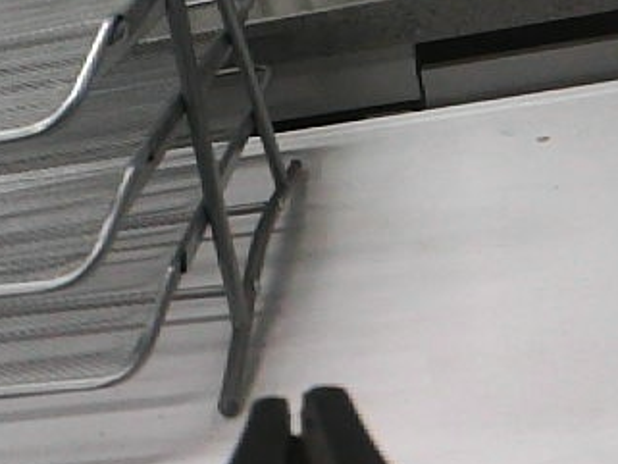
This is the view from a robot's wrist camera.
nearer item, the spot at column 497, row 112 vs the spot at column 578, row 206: the spot at column 578, row 206
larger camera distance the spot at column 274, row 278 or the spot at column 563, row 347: the spot at column 274, row 278
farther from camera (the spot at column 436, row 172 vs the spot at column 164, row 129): the spot at column 436, row 172
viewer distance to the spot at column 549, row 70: 0.733 meters
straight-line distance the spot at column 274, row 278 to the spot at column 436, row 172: 0.151 meters
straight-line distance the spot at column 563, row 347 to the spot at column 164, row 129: 0.214 meters
